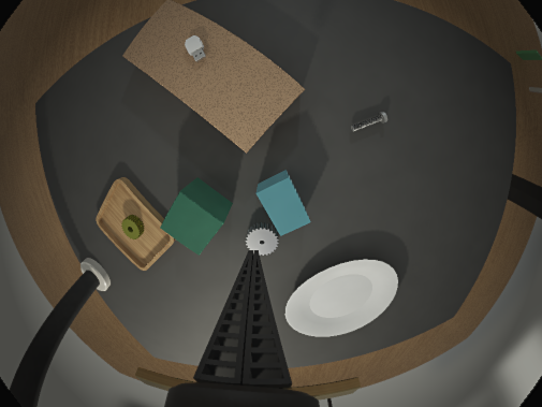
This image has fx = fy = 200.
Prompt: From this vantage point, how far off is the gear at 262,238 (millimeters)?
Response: 272

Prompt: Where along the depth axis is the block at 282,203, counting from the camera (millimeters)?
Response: 227

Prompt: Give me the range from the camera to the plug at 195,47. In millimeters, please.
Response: 154

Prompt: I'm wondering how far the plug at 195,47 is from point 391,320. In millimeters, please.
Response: 661

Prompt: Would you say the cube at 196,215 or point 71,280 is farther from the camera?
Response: point 71,280

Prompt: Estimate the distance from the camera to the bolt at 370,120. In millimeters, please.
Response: 217

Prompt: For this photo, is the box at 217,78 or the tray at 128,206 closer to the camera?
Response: box

